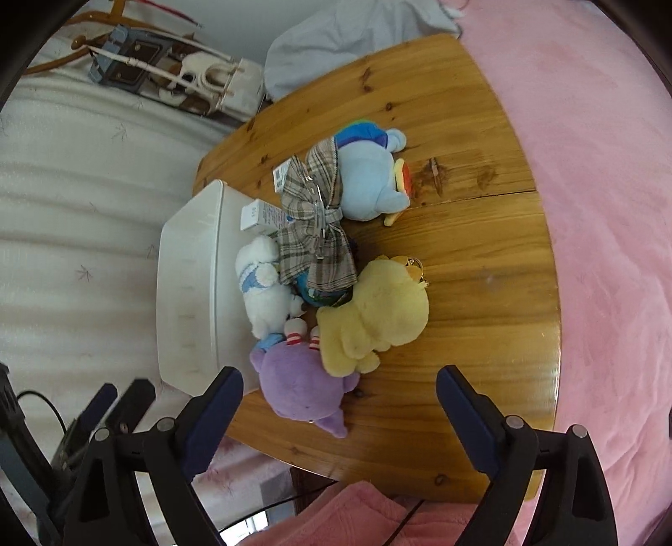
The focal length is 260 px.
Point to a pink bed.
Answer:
[608,167]

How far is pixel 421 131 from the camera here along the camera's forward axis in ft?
0.849

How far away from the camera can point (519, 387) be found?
190 mm

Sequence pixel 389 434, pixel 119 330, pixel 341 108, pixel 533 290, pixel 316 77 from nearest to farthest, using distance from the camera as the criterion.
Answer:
pixel 533 290, pixel 389 434, pixel 341 108, pixel 119 330, pixel 316 77

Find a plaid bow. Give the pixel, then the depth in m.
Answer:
[317,224], 0.235 m

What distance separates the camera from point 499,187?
0.212 metres

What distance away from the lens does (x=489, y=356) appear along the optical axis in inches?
8.29

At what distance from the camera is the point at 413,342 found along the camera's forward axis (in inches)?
9.96

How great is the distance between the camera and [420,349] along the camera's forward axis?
24.9cm

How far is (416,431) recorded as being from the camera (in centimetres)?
24.0

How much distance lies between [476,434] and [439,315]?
181 millimetres

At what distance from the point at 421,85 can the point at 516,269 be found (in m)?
0.267

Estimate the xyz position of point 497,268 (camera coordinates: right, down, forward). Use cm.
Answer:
(14.6, -1.9, 21.2)

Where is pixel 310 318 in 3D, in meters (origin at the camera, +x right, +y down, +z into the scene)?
(-0.035, 0.033, 0.295)

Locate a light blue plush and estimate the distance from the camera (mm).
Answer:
[370, 177], 227 mm

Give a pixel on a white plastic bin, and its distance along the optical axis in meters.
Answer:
(184,303), 0.449 meters

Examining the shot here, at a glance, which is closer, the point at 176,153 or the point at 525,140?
the point at 525,140

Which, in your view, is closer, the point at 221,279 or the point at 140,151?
the point at 221,279

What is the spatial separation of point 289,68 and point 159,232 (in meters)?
0.570

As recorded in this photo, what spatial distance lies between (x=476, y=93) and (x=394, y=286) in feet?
0.871

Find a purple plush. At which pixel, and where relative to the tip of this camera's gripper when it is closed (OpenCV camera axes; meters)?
(300, 388), offset (-0.039, 0.056, 0.102)

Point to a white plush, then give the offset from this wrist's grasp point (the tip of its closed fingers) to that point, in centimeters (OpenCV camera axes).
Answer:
(263,289), offset (-8.3, -3.6, 13.7)

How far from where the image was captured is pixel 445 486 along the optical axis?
0.696ft
